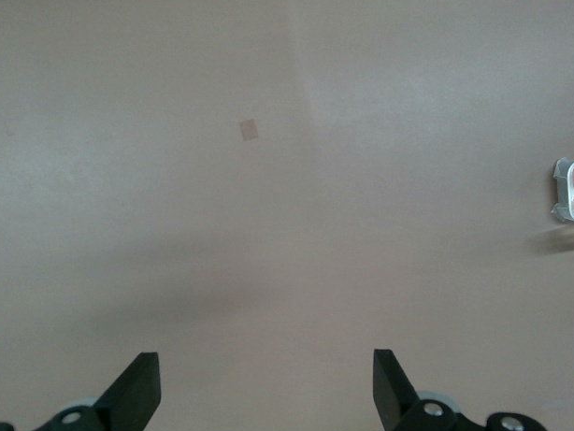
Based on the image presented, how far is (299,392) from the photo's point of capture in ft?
2.04

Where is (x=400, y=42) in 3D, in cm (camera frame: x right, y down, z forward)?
(17.2, -26.2, 54.8)

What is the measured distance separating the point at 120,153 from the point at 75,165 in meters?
0.07

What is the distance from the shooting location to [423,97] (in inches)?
22.00

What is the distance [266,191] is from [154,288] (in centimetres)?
24.5

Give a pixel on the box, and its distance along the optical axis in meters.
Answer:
(573, 189), 0.551 meters

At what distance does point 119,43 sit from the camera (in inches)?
21.53

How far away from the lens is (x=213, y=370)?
0.61 m

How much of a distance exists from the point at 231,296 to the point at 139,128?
0.996 feet

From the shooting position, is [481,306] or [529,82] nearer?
[529,82]

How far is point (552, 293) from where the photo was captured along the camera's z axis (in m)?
0.60

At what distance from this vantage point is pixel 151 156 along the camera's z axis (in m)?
0.57

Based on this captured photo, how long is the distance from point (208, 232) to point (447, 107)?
42.3 centimetres

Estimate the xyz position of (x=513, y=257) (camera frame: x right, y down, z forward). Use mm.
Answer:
(377, 70, 592)

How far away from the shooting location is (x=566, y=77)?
55.6 centimetres

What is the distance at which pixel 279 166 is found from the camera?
1.876ft
